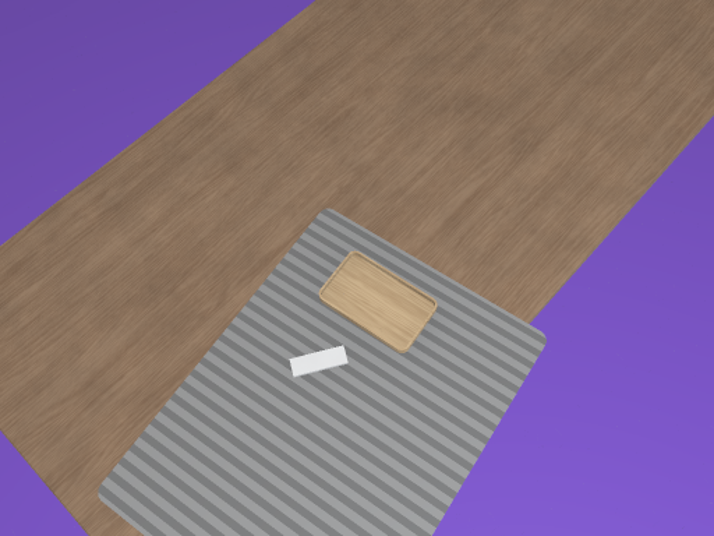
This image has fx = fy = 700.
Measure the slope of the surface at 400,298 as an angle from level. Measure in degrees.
about 0 deg
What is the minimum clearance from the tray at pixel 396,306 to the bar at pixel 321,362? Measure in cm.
about 3.2cm
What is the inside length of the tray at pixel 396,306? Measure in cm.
about 12.9cm
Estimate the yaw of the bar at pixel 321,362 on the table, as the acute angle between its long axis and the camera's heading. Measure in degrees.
about 78 deg
